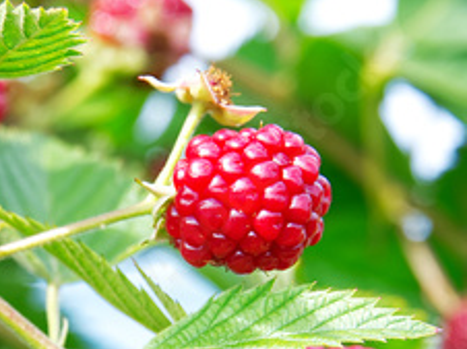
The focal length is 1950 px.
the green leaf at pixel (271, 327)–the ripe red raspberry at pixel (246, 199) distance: 2cm
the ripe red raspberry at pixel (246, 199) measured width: 2cm
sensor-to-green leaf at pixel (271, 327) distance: 27cm
